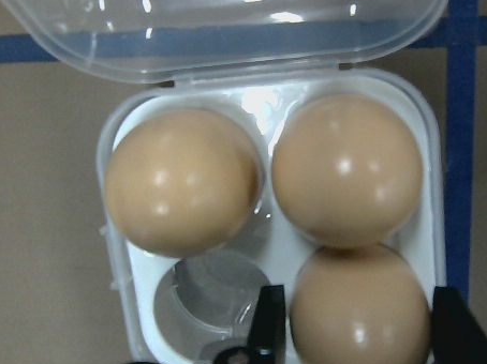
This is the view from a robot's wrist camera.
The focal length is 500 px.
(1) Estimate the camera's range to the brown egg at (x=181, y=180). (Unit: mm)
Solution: The brown egg at (x=181, y=180) sits about 124 mm away.
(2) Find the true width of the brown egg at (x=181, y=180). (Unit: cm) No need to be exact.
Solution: I'd estimate 4 cm.
